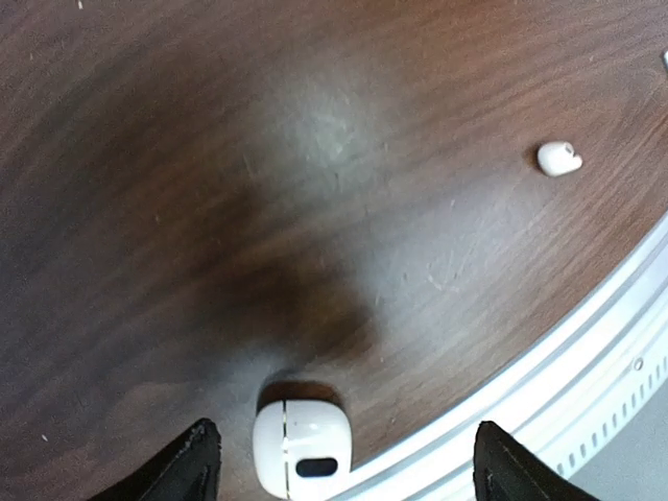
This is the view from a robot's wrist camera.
From the wrist camera's point of view, how high or low is the earbud at 557,159 relative to the gripper's aim (inches)? -> Roughly 2.8 in up.
how far r the fingers from the white charging case at 303,437
Answer in inches. -> 2.0 in.
Side of the earbud at 557,159 with respect to the end effector: left or right? -> From what I can see, right.
Depth of the earbud at 557,159 from the viewer (inches)? -> Looks like 5.7 in.
